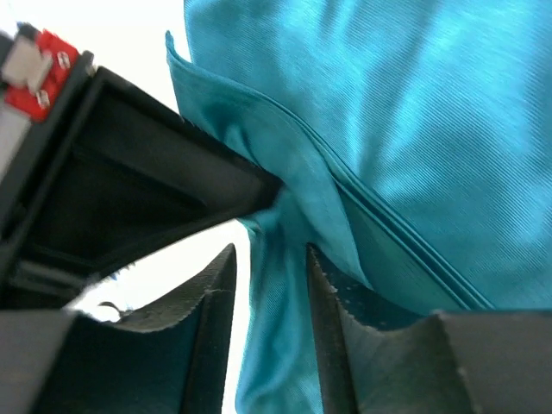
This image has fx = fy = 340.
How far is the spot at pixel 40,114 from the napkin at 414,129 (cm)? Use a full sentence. The spot at pixel 40,114 and the napkin at 414,129 sit about 10.7 centimetres from each other.
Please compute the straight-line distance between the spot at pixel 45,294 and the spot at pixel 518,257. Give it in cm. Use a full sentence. The distance of the spot at pixel 45,294 from the spot at pixel 518,257 is about 14.3 centimetres.
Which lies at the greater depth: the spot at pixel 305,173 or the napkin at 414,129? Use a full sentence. Between the napkin at 414,129 and the spot at pixel 305,173, the one that lies farther from the camera is the spot at pixel 305,173.
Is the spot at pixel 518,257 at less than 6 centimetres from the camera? No.
